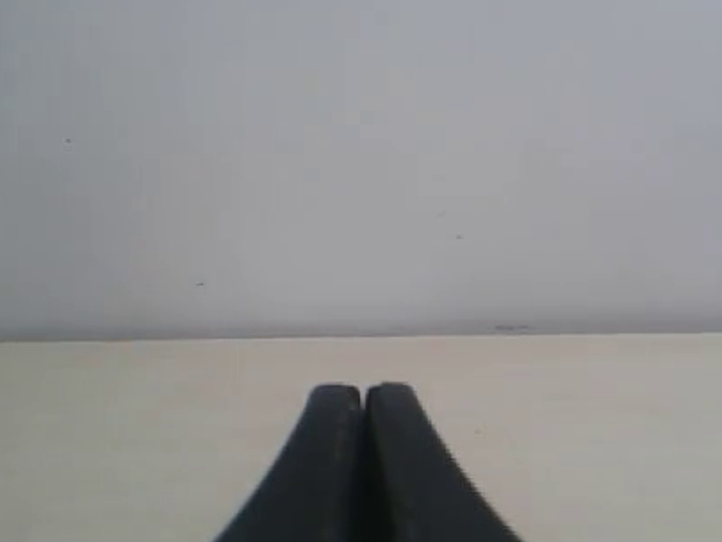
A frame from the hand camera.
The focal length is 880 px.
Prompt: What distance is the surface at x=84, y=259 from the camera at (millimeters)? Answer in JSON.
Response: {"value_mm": 705}

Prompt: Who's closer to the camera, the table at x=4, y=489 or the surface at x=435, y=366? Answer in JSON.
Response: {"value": "table at x=4, y=489"}

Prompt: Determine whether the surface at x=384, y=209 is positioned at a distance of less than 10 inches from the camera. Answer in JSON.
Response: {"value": false}

